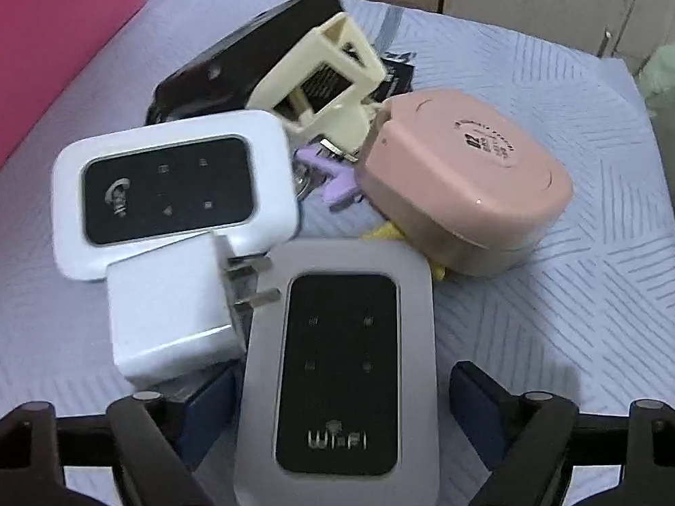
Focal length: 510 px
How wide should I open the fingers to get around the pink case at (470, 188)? around 6.3cm
